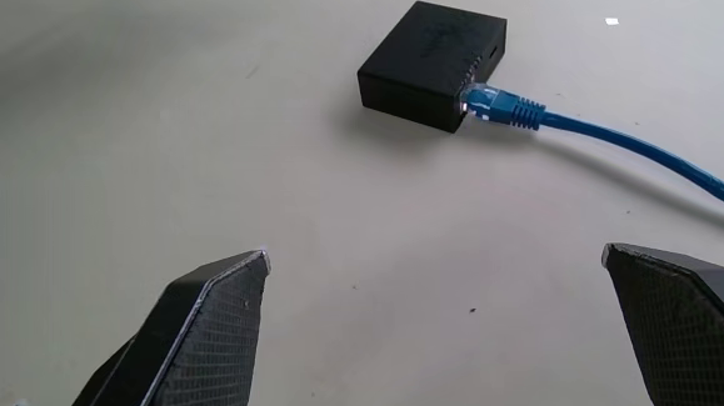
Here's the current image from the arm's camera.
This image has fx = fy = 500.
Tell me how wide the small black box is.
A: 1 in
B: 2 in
B
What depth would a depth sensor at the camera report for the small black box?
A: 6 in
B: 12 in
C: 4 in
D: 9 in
D
